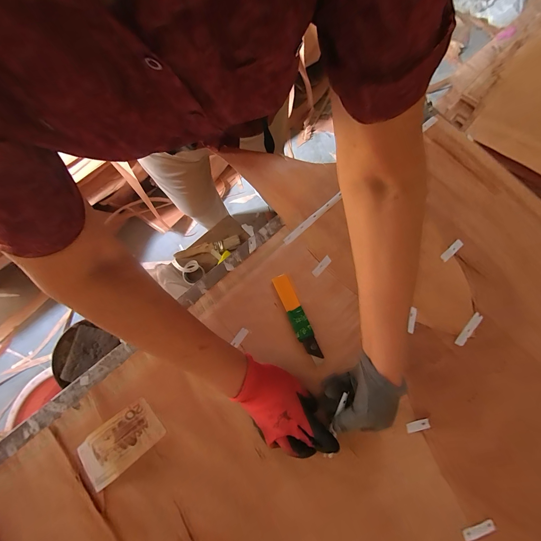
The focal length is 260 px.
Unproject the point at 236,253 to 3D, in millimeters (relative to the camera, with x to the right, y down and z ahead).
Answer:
(-63, -32, 483)

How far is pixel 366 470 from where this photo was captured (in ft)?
1.317

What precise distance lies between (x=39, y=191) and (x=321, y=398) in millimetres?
436

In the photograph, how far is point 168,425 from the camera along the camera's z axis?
41.1cm

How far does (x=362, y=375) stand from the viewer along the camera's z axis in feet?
1.144

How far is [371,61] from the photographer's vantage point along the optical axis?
192 millimetres

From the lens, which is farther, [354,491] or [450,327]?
[450,327]

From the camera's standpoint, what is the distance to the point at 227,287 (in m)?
0.466

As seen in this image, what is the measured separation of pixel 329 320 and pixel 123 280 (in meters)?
0.319

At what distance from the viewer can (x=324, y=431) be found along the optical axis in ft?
1.251

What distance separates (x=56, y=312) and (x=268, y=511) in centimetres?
130.8

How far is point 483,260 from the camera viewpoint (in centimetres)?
46.9

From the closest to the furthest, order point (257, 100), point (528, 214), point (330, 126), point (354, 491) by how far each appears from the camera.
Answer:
1. point (257, 100)
2. point (354, 491)
3. point (528, 214)
4. point (330, 126)

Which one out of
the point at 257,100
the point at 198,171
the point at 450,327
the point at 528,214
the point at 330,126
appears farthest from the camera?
the point at 330,126

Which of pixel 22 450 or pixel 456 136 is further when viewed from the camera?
pixel 456 136

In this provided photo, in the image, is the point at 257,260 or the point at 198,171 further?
the point at 198,171

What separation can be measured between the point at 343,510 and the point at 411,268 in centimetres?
37.1

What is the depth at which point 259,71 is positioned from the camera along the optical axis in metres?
0.233

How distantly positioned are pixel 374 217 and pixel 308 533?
1.477 ft

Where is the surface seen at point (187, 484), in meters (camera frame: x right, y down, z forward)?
(-0.123, 0.317, 0.389)

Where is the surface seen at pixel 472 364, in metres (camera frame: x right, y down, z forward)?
(0.335, 0.155, 0.434)

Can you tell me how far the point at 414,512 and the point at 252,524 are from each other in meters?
0.239

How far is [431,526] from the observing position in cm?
38.3
